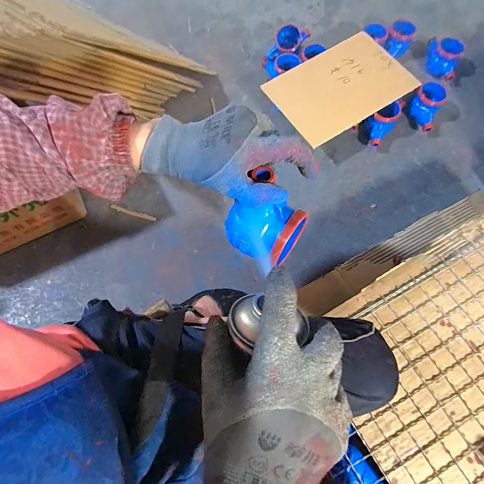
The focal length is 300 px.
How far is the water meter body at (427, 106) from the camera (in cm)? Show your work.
Edge pixels: (439, 83), (418, 127)
Real size: about 14.1 cm
Size in the image = sqrt((439 - 418)^2 + (127 - 83)^2) = 49 px
Depth = focal length * real size / size in the image = 300 * 14.1 / 49 = 86.3 cm
